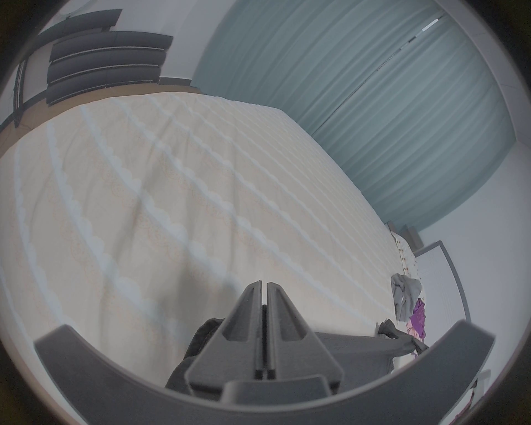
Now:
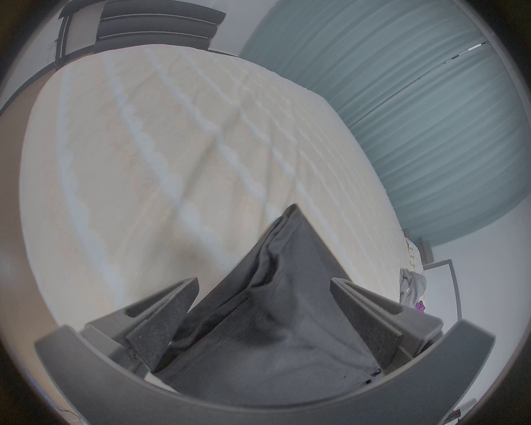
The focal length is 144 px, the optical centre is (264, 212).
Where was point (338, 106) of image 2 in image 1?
[299, 114]
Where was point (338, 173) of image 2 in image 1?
[300, 216]
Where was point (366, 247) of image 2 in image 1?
[344, 295]
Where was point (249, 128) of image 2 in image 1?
[154, 223]
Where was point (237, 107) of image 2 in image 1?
[140, 188]
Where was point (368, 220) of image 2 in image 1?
[345, 254]
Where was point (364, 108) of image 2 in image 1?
[325, 110]
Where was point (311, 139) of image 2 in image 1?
[259, 182]
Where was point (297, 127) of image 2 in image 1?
[236, 174]
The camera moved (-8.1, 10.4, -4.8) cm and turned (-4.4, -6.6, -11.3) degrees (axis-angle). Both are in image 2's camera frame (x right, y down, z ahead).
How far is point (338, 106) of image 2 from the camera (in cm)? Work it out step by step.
Same point in image 1: (299, 114)
Lens distortion: too large to triangulate
Depth by eye ≈ 111.4 cm
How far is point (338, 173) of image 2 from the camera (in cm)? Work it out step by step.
Same point in image 1: (300, 216)
Lens distortion: too large to triangulate
Depth by eye ≈ 34.2 cm
